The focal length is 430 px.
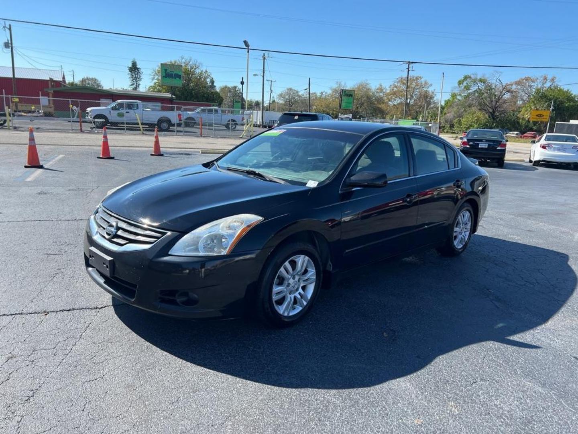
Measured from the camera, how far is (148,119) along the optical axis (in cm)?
2928

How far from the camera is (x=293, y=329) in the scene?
3.44m

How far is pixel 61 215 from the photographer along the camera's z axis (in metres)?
6.38

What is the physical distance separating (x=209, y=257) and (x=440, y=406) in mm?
1743

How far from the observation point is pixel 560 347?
3418mm

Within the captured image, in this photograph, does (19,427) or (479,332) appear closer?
(19,427)

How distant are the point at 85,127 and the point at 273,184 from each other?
31611mm

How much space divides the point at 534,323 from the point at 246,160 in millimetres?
3118

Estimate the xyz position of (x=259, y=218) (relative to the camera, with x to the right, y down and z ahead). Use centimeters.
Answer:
(-22, 1, 314)

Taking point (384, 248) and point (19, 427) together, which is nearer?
point (19, 427)

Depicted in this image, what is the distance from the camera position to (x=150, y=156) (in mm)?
14336

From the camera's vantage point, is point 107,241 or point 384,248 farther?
point 384,248

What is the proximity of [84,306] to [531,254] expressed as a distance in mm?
5452

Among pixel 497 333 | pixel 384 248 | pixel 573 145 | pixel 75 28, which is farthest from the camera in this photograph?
pixel 75 28

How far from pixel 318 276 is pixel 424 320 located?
102 cm

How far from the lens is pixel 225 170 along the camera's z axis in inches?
169

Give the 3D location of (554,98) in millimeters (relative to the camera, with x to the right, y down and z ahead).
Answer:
(40397, -17985, 65312)

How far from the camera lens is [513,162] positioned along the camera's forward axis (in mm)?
20688

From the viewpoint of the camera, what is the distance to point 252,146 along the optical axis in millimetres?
4805

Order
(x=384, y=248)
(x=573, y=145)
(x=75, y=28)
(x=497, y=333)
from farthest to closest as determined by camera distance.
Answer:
1. (x=75, y=28)
2. (x=573, y=145)
3. (x=384, y=248)
4. (x=497, y=333)

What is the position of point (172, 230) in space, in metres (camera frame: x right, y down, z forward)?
(-0.81, 0.09, 3.00)

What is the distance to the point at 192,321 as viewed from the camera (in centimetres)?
329

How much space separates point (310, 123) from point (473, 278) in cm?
253
